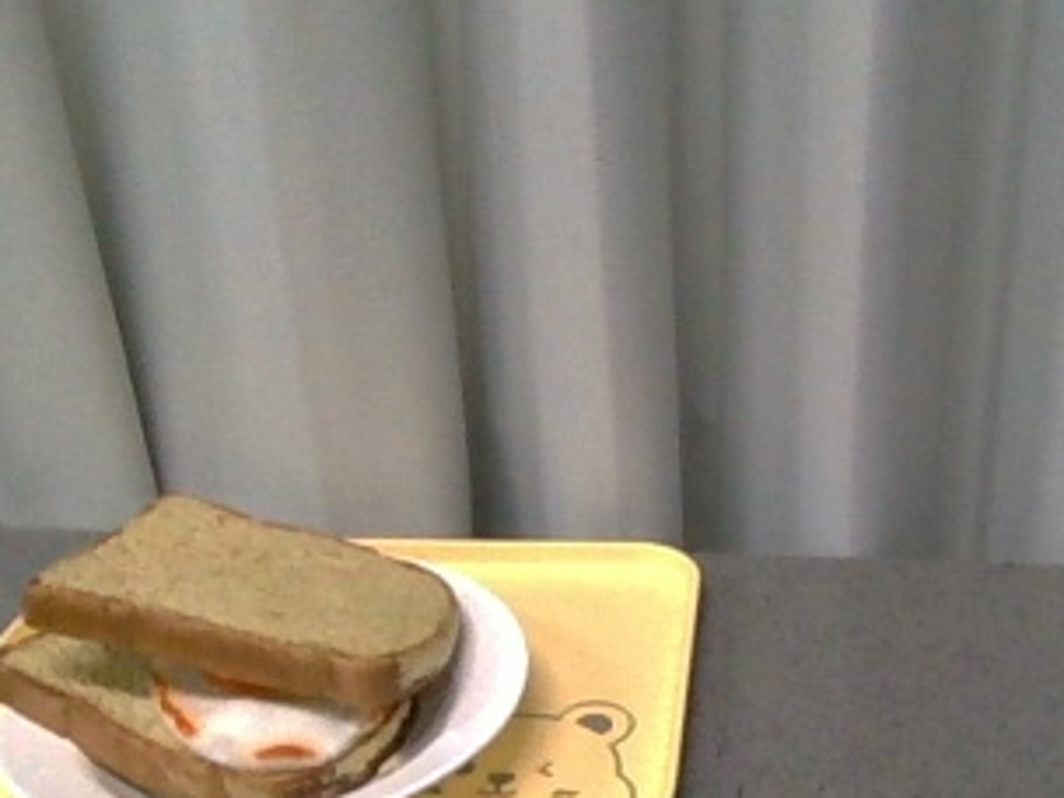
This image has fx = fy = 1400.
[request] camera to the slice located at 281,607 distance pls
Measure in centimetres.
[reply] approximately 51.4 centimetres
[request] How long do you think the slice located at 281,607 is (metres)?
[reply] approximately 0.147 metres
